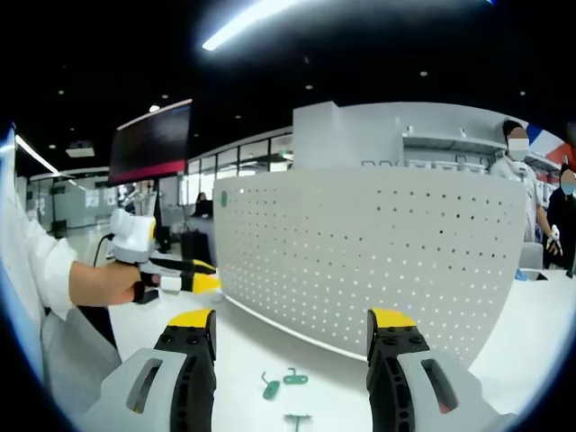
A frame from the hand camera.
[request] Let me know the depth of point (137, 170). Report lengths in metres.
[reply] ~0.662m
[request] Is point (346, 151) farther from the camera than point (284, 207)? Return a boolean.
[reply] true
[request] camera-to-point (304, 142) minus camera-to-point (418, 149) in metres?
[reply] ~0.848m
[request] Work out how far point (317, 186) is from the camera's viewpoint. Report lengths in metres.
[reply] ~0.326m
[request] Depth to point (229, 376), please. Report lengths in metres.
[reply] ~0.256m
